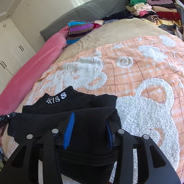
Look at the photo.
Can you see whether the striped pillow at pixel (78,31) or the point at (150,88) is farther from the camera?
The striped pillow at pixel (78,31).
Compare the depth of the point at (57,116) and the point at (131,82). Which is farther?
The point at (131,82).
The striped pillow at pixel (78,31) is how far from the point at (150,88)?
40.5 in.
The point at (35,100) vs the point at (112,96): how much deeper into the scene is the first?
8.5 in.
